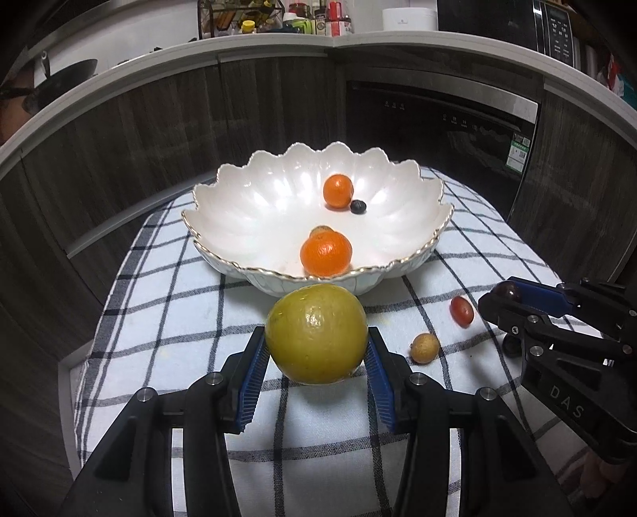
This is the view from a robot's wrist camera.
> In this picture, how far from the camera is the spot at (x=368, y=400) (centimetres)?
The spot at (x=368, y=400) sits about 15.2 centimetres away.
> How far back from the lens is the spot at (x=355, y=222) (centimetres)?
Estimated at 29.6 centimetres.
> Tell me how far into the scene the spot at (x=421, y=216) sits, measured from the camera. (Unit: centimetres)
It's roughly 25.6 centimetres from the lens.
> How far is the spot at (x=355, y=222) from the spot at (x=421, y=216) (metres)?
0.082 metres or so.
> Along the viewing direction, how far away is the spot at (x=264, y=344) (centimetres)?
10.4 centimetres.
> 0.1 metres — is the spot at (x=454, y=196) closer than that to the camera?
no
